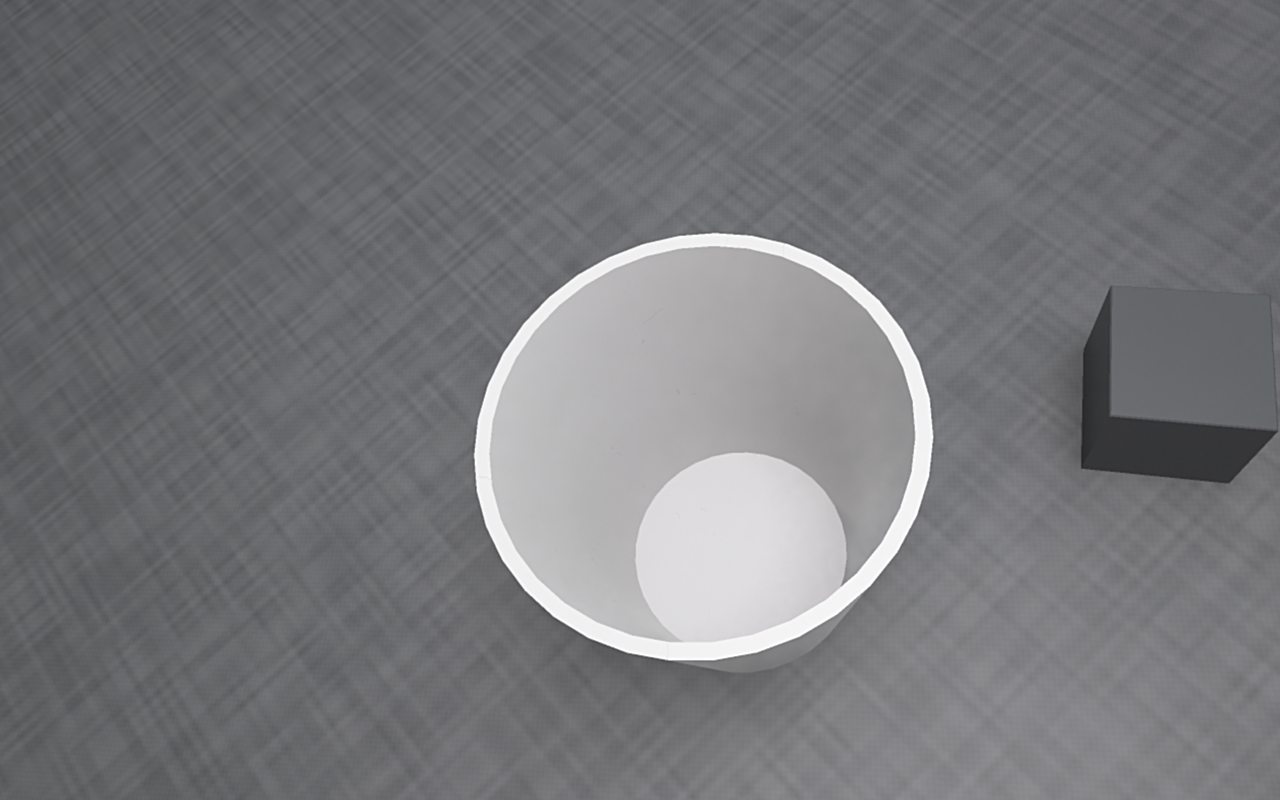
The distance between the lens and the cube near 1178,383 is 24 centimetres.
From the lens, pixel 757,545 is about 27 centimetres away.
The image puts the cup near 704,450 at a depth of 28 centimetres.
